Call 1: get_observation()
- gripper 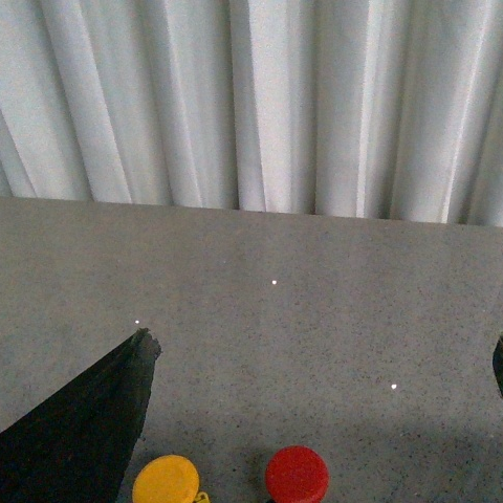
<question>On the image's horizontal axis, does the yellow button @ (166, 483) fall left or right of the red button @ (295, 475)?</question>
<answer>Left</answer>
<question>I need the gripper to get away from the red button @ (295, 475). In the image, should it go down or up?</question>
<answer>Up</answer>
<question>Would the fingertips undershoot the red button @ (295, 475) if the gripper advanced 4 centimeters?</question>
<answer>Yep</answer>
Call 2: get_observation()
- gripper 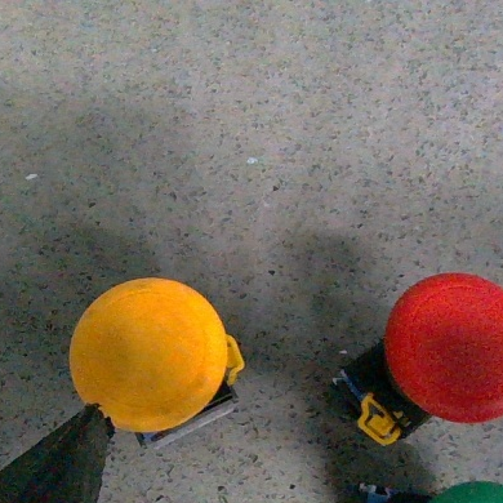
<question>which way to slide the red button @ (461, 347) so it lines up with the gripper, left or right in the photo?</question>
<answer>Left</answer>
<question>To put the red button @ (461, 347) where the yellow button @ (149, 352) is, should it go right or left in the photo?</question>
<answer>Left</answer>
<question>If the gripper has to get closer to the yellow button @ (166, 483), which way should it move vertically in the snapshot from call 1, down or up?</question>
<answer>Down</answer>
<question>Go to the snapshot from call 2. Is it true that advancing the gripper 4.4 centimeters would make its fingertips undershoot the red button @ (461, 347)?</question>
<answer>Nope</answer>
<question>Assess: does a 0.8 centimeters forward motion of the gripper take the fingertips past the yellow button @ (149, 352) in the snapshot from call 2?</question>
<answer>Nope</answer>
